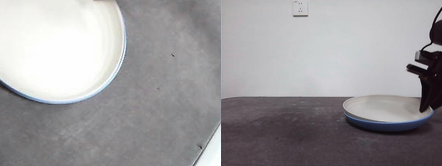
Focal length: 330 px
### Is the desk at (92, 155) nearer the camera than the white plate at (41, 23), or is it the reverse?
desk

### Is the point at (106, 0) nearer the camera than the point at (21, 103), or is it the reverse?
point at (21, 103)

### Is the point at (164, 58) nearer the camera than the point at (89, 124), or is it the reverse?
point at (89, 124)

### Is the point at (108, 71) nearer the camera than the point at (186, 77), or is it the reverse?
point at (108, 71)

